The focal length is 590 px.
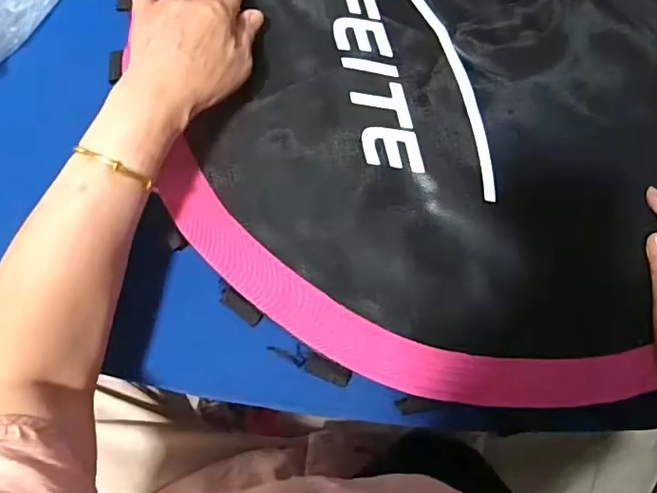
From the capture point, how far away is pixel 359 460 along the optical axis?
50.4 centimetres

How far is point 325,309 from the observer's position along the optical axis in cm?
43.5

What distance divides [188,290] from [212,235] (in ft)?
0.150

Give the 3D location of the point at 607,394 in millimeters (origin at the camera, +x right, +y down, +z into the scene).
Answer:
(225, 125, 423)

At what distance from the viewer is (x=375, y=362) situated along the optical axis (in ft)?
1.405

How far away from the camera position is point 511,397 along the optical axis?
42.6 centimetres

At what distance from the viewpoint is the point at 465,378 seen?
42.7cm

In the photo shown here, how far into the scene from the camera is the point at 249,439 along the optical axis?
57.9 cm

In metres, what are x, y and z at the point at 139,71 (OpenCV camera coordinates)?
(-0.130, -0.120, 0.376)

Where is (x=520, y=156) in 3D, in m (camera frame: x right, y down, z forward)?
(0.155, -0.067, 0.449)

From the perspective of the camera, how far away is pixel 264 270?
436 mm

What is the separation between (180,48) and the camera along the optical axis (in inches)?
14.82

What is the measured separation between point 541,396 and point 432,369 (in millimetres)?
92

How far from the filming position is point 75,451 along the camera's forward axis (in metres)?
0.310
